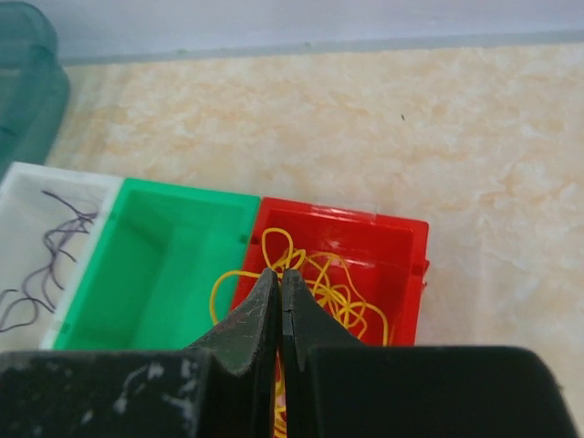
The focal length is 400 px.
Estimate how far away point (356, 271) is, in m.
0.331
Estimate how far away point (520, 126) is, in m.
0.364
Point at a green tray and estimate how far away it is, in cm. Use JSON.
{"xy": [176, 232], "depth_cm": 37.9}
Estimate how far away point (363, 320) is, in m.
0.310
